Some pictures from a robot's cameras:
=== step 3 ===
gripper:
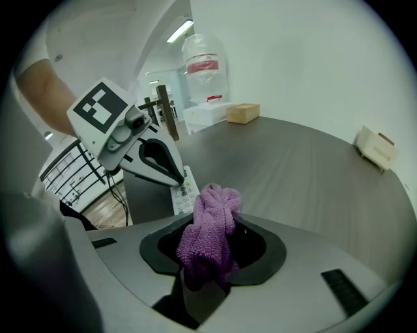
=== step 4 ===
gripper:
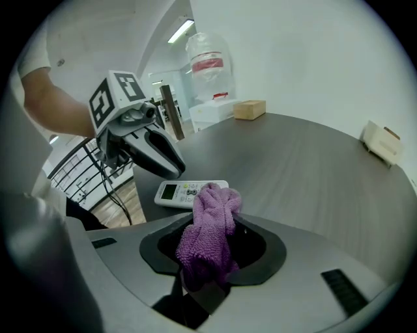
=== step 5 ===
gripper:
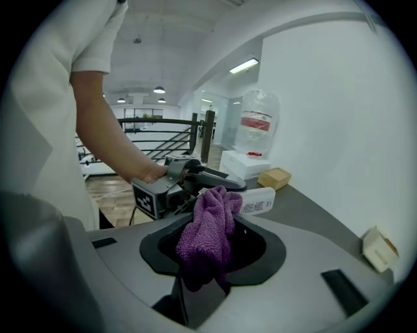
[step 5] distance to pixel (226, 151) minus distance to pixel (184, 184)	60.1 centimetres
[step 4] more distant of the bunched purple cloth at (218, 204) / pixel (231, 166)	pixel (231, 166)
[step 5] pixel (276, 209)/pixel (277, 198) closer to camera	pixel (276, 209)
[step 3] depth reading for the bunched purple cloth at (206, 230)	6.9 centimetres
